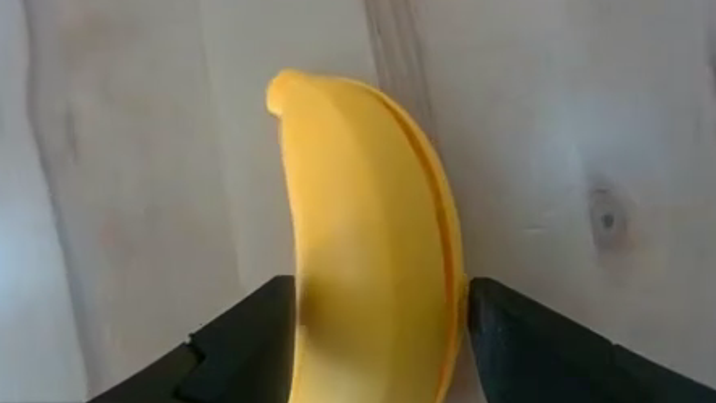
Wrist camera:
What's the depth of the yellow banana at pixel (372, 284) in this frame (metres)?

0.108 meters.

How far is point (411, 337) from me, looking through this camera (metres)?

0.110 meters.

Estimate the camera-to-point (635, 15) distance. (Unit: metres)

0.123 meters.

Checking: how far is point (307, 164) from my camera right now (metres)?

0.115 meters.

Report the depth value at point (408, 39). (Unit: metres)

0.132 meters.

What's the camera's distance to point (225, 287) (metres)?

0.139 meters.

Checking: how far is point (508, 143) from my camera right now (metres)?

0.128 meters.

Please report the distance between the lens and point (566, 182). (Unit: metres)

0.125 meters.

